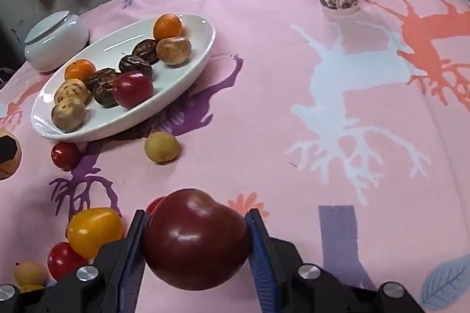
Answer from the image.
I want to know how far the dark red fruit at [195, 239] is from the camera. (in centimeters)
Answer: Somewhere near 9.6 cm.
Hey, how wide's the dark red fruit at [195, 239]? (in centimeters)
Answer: It measures about 4.0 cm.
